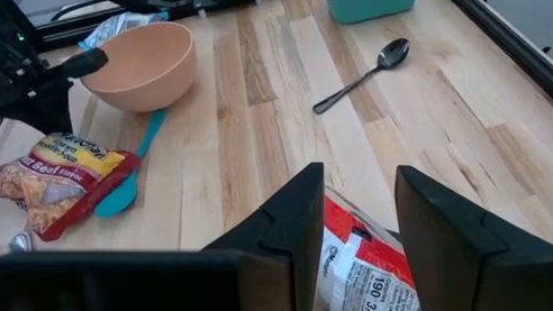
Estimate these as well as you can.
lateral gap from the gripper to the red ramen packet at pixel (x=61, y=179) ... left 293mm
gripper advance to level with the snack packet at pixel (x=365, y=284) ... 64mm
planar gripper move to the snack packet at pixel (x=365, y=284) ... right 11mm, then down 106mm
TCP approach offset of the red ramen packet at pixel (x=61, y=179) ... 239mm
